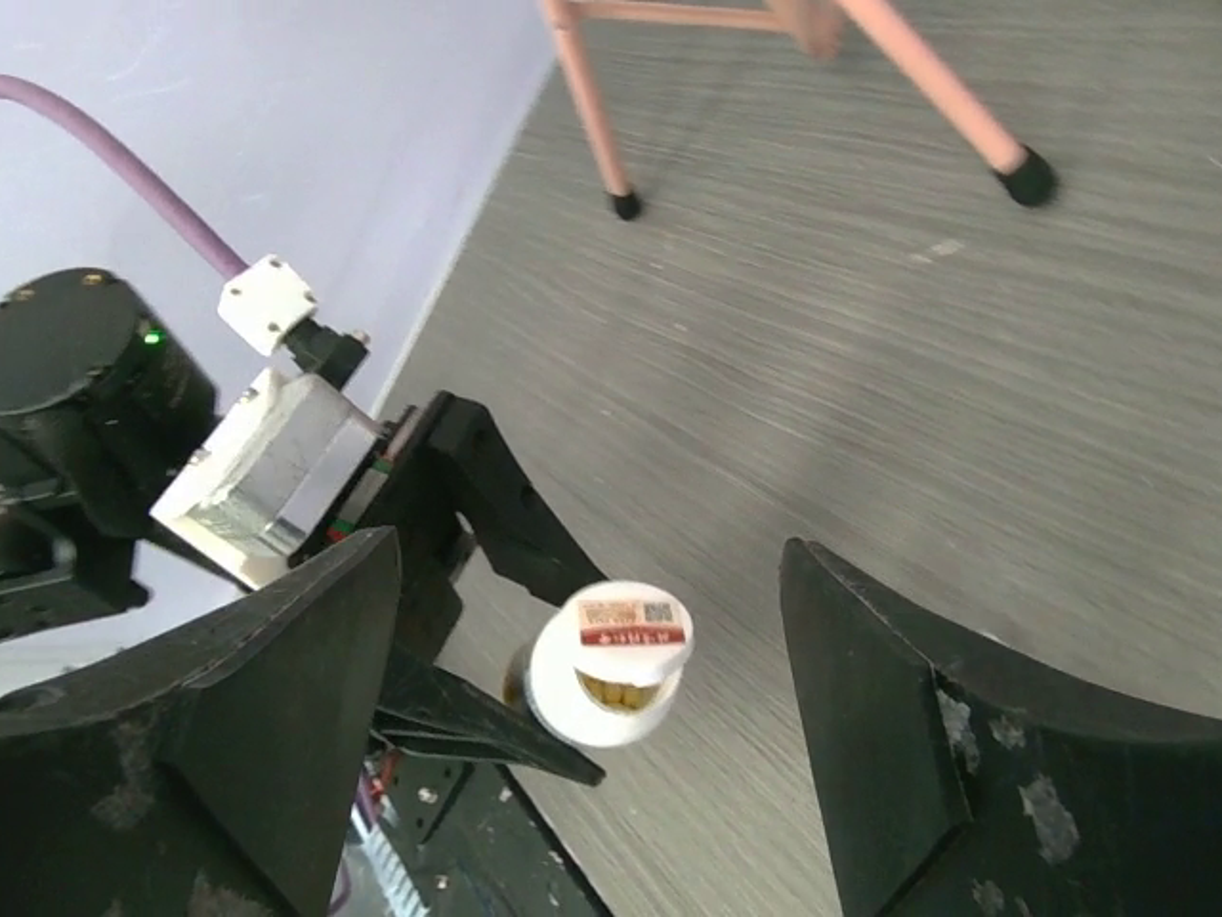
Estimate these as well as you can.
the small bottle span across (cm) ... 5
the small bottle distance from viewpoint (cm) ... 24
